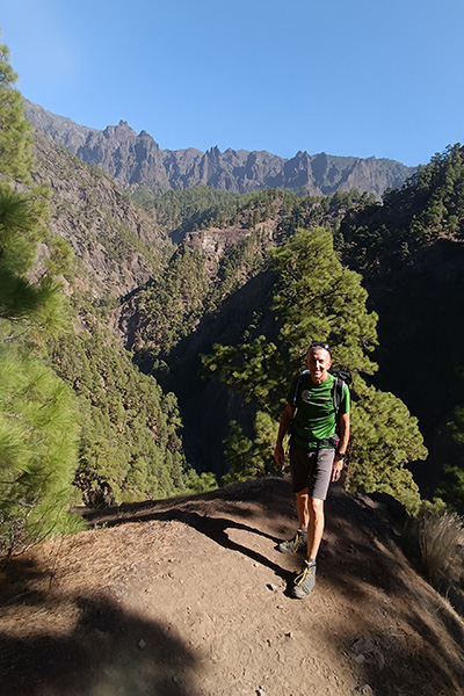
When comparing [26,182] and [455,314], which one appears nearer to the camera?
[26,182]

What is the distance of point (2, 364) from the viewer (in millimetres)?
2904

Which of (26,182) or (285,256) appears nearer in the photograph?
(26,182)

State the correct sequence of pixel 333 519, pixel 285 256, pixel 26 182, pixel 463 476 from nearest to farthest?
pixel 333 519
pixel 26 182
pixel 285 256
pixel 463 476

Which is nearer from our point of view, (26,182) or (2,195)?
(2,195)

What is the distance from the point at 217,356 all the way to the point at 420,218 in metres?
58.2

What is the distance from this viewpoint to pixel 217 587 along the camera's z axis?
116 inches

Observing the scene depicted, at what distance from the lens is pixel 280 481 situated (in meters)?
5.96

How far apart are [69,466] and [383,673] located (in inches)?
113

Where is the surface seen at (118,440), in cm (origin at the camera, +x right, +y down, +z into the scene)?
(-1862, 1519, 6262)

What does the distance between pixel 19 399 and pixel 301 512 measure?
8.76ft

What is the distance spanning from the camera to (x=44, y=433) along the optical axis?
3.30 meters

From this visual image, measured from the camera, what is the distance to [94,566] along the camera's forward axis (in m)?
3.10

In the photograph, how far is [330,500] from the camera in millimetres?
5199

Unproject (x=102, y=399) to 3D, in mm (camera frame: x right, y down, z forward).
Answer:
(-23999, 9578, 70562)

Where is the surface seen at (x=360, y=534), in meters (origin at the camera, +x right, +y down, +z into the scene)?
(1.52, 2.21, 4.51)

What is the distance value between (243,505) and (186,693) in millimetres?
2728

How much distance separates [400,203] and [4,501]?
3383 inches

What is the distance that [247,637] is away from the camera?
2.54 meters

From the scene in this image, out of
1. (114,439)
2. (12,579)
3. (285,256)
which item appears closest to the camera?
(12,579)

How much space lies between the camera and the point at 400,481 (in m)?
10.9

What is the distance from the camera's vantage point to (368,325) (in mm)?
9227

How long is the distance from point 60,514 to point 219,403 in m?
71.0
